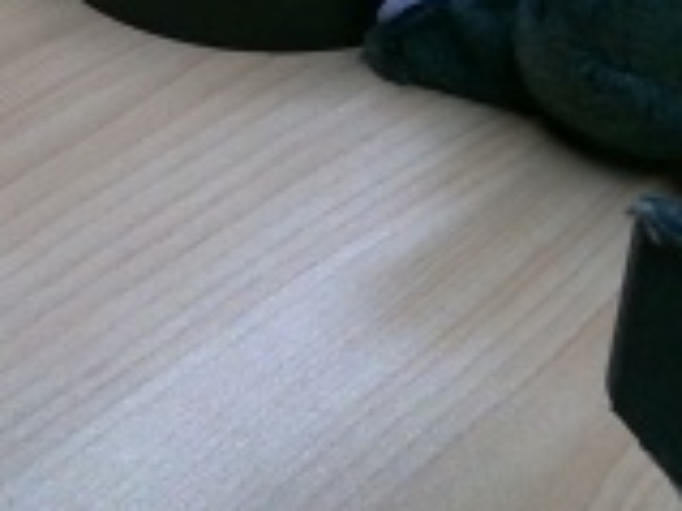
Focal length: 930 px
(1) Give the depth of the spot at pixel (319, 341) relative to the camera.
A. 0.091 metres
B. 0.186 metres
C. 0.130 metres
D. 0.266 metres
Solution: B.
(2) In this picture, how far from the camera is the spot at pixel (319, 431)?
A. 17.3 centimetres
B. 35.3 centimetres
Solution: A.
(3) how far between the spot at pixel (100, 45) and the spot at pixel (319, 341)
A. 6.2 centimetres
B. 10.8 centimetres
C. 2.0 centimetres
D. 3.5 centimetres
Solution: B.
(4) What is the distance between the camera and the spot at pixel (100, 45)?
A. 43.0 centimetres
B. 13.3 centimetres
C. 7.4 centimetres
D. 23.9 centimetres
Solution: D.
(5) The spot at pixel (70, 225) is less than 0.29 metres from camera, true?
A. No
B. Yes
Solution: B.
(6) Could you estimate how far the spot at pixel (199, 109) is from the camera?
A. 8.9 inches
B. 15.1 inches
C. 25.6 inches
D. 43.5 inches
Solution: A.
